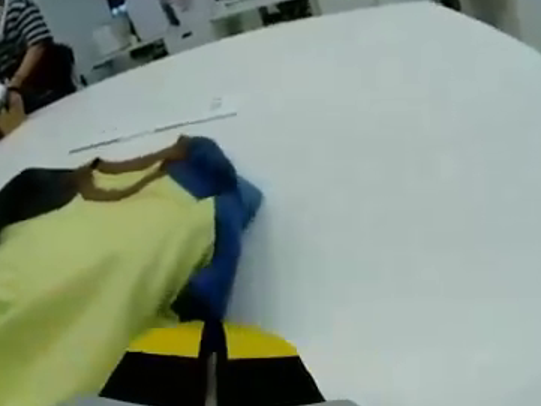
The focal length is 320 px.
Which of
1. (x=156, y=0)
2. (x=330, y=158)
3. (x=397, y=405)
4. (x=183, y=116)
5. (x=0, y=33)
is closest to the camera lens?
(x=397, y=405)

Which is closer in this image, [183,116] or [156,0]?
[183,116]

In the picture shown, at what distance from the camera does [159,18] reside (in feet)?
6.488

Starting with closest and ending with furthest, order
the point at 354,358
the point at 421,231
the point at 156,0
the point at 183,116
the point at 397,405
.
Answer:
the point at 397,405
the point at 354,358
the point at 421,231
the point at 183,116
the point at 156,0

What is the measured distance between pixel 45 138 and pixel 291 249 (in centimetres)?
64.5

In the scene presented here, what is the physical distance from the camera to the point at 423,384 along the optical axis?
0.325 feet

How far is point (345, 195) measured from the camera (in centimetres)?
19.8

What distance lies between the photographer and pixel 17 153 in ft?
1.812

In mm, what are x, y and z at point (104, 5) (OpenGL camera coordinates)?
(-1629, 2043, -2472)

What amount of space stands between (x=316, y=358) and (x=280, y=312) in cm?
3.1

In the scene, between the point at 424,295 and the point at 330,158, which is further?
the point at 330,158

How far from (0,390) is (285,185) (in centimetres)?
21.8

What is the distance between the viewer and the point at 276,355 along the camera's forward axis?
0.086m

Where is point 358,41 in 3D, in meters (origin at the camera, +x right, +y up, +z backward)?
(0.159, 0.260, -0.467)

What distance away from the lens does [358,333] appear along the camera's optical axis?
126 millimetres

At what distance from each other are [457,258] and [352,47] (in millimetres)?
409

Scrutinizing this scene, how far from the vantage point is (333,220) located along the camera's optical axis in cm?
18.4

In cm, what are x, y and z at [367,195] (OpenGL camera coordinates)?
(6.1, 0.4, -19.2)

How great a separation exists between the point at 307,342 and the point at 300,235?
0.219 ft

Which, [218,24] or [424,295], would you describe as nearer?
[424,295]

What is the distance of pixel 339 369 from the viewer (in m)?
0.115

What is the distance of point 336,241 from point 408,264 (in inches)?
1.66

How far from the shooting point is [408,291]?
13.4cm
